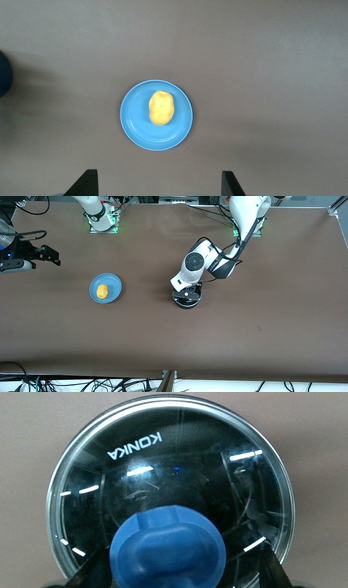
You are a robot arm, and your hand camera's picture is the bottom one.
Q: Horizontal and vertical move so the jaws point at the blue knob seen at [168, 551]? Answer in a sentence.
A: Relative to where the gripper currently aims, the blue knob seen at [168, 551] lies 0.007 m left and 0.016 m up.
